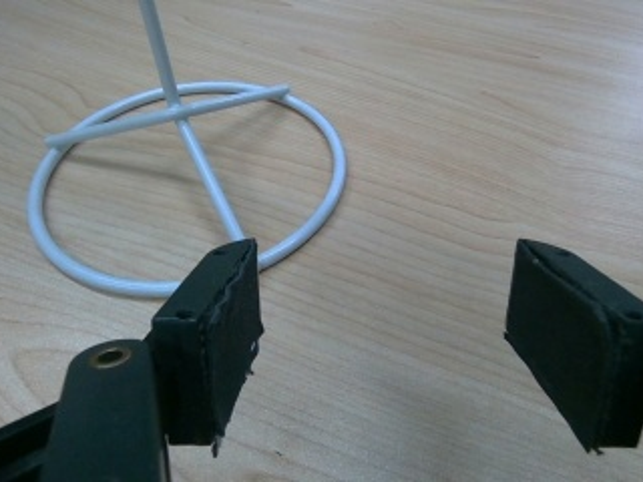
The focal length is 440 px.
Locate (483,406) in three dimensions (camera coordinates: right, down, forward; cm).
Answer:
(4.9, 5.1, 13.0)

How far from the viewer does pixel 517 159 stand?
204 mm

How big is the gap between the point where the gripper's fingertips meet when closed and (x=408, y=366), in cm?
4.6

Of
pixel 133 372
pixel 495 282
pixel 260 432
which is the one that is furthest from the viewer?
pixel 495 282

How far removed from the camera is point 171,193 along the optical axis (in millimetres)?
193

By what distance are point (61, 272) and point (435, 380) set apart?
0.140 meters

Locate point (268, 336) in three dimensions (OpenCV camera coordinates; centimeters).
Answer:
(-1.8, 3.2, 14.7)

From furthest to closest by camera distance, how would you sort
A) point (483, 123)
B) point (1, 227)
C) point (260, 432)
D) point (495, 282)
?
point (483, 123), point (1, 227), point (495, 282), point (260, 432)

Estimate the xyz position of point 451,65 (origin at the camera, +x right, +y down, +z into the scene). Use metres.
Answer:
(0.079, -0.107, 0.261)

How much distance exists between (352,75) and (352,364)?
0.582 feet

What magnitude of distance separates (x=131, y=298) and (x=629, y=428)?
0.489 ft

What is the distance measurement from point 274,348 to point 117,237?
8.1 centimetres

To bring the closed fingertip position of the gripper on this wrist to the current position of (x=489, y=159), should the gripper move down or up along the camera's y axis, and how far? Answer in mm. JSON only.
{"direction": "up", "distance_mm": 45}

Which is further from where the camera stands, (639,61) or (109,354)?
(639,61)

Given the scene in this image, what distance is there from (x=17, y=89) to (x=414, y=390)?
0.851 ft

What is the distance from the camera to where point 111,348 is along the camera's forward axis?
0.068 metres

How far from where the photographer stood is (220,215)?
0.168 metres

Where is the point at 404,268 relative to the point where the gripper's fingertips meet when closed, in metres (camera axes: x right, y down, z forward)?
(0.016, 0.004, 0.052)

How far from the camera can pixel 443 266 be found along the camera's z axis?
0.164 metres

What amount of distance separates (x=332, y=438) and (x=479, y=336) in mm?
59

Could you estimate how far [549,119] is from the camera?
0.735 ft

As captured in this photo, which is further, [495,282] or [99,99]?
[99,99]

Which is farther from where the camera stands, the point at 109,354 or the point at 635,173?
the point at 635,173

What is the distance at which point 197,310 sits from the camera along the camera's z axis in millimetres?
70

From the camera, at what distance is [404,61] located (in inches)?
10.36

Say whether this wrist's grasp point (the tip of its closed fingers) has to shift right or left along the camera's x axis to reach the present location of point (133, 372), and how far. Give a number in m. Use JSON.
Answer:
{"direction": "left", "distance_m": 0.042}

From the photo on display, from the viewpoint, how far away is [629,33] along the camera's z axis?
0.942 feet
